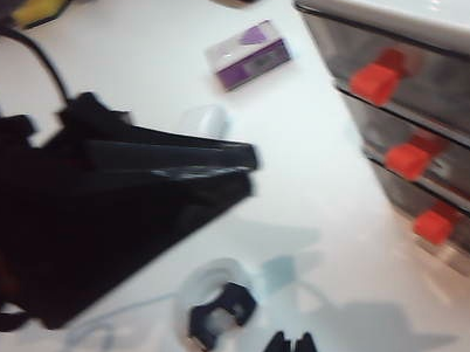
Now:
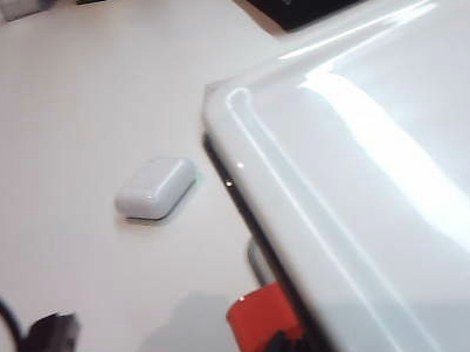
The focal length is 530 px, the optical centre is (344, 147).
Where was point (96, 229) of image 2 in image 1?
hidden
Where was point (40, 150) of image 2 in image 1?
hidden
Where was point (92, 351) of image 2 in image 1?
[200, 243]
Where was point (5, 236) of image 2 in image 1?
hidden
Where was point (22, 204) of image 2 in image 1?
hidden
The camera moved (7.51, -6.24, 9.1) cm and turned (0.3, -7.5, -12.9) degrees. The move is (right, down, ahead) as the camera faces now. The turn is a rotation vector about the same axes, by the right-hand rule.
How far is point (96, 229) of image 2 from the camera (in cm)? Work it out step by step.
Match in image 1: hidden, so can't triangulate
Depth by eye ≈ 38.6 cm
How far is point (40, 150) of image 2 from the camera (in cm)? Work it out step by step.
Match in image 1: hidden, so can't triangulate
Depth by eye ≈ 50.7 cm
